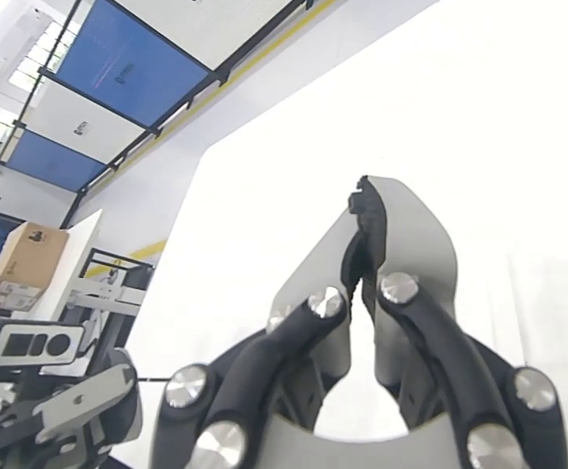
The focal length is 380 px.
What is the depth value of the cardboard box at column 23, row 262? 1.79 meters from the camera.
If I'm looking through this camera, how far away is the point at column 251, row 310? It's about 0.48 meters away.
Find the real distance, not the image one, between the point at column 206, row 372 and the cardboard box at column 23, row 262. It comes to 2.00 meters.
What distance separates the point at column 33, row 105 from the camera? Close to 4.27 meters.
